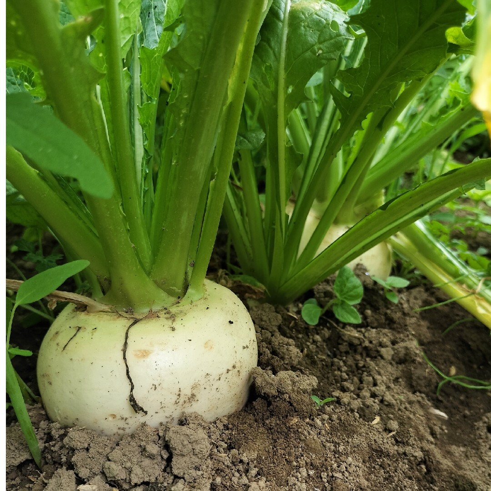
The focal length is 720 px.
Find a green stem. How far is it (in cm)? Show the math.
Location: (253, 217)
Endpoints: (244, 150), (263, 283)
Apparent span = √((263 - 244)² + (283 - 150)²) = 134 px
Physical span ≈ 9.3 cm
Depth = focal length · physical span / apparent span = 720 · 9.3 / 134 = 50.0 cm
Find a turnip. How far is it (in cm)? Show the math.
Location: (147, 364)
Endpoints: (38, 382), (255, 345)
Apparent span = √((255 - 38)² + (382 - 345)²) = 220 px
Physical span ≈ 12.1 cm
Depth = focal length · physical span / apparent span = 720 · 12.1 / 220 = 39.6 cm
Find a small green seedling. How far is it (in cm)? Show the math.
Location: (13, 379)
Endpoints: (37, 463), (47, 270)
Apparent span = √((47 - 37)² + (463 - 270)²) = 193 px
Physical span ≈ 9.3 cm
Depth = focal length · physical span / apparent span = 720 · 9.3 / 193 = 34.7 cm
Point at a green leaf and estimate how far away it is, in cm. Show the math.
Location: (22, 412)
Endpoints: (6, 357), (39, 466)
Apparent span = √((39 - 6)² + (466 - 357)²) = 114 px
Physical span ≈ 5.8 cm
Depth = focal length · physical span / apparent span = 720 · 5.8 / 114 = 36.6 cm
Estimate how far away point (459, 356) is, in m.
0.534
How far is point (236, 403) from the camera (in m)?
0.427
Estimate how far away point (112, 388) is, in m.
0.389
